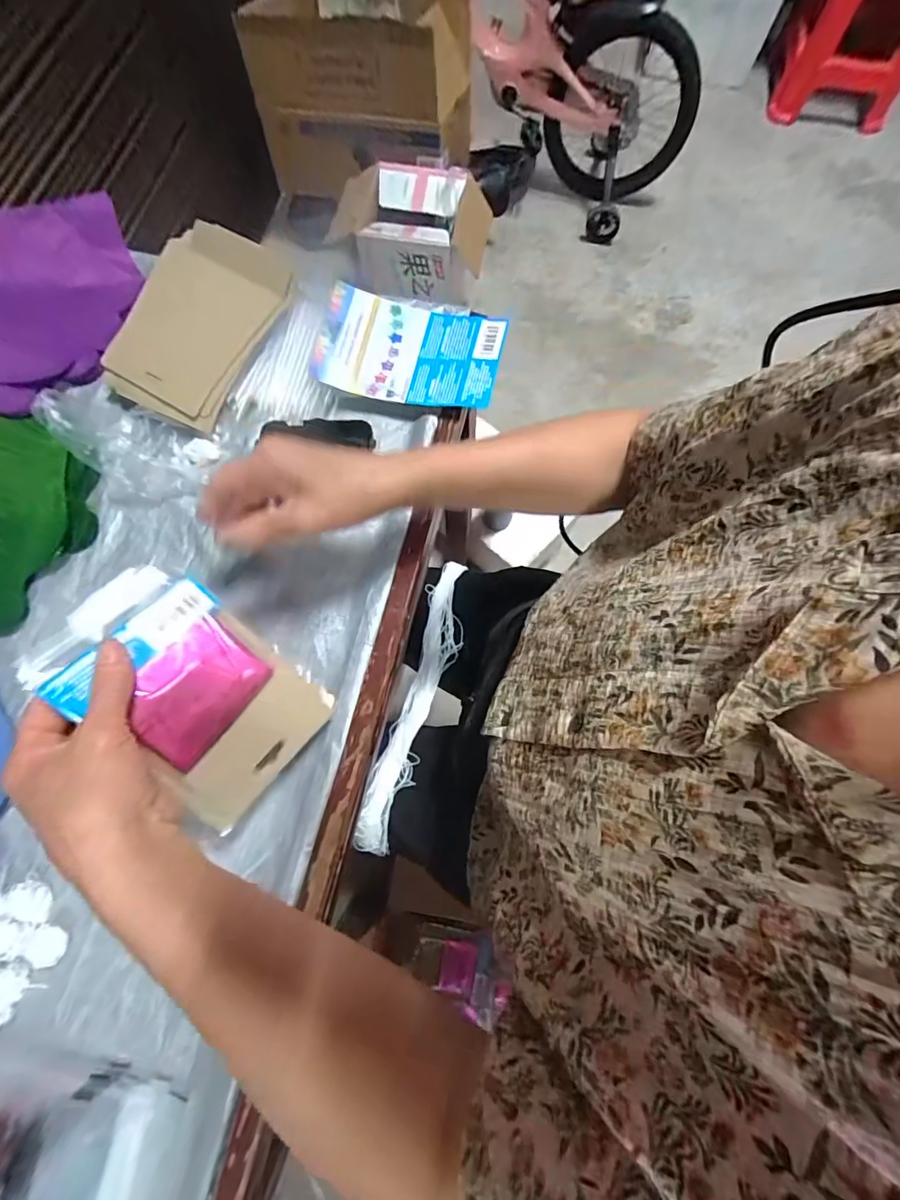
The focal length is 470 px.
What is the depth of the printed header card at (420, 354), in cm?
46.9
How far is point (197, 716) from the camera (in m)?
0.33
